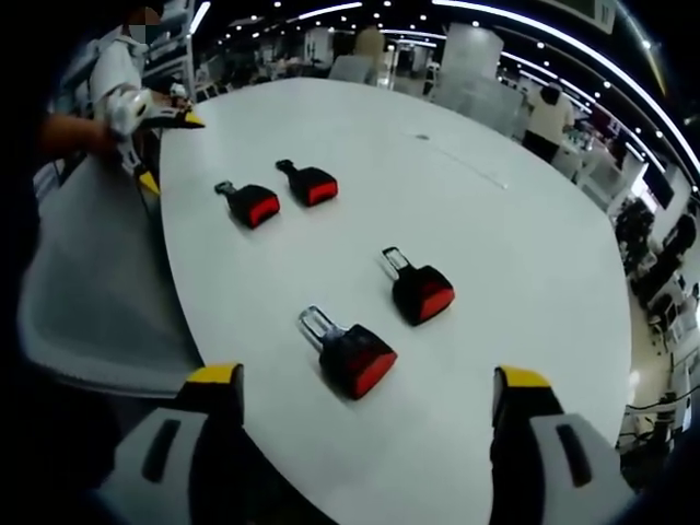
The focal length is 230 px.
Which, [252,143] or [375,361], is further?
[252,143]

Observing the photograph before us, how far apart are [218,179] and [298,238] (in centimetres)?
23.4

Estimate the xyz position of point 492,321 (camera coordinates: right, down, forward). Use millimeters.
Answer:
(148, 59, 219)

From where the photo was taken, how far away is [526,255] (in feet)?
0.954

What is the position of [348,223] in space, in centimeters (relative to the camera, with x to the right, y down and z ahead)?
(-1.2, -5.5, 28.8)

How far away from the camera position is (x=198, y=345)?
175 millimetres

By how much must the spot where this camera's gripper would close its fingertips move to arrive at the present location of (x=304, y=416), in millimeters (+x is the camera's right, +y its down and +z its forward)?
(-46, 57, 28)

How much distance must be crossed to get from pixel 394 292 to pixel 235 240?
0.199 meters

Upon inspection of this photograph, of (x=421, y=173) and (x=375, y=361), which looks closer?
(x=375, y=361)

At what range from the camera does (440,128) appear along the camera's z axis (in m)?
0.618

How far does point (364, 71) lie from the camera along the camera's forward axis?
4.825 feet

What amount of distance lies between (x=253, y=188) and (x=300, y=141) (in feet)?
0.790

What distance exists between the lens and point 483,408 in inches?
6.36

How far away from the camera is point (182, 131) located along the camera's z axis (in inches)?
22.57

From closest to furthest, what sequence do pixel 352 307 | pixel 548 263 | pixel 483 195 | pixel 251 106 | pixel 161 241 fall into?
1. pixel 352 307
2. pixel 161 241
3. pixel 548 263
4. pixel 483 195
5. pixel 251 106

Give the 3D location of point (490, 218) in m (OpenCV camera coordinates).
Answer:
(0.220, -0.081, 0.334)

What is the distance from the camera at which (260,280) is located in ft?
0.744

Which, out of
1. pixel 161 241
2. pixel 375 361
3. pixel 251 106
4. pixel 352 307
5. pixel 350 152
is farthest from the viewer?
pixel 251 106

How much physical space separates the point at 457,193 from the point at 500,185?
16.1 cm

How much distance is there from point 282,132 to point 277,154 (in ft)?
0.451

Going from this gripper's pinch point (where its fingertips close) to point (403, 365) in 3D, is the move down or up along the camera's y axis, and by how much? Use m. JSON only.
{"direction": "down", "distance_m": 0.025}

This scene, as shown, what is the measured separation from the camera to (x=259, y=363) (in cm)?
17.5

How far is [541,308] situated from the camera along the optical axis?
23.3 centimetres

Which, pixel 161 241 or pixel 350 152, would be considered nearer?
pixel 161 241

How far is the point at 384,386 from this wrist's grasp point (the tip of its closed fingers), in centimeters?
6.5

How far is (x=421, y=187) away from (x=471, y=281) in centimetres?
18.8

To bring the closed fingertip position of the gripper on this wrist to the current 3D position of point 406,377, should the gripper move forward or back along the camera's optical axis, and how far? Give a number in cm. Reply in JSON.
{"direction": "forward", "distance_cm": 5.5}
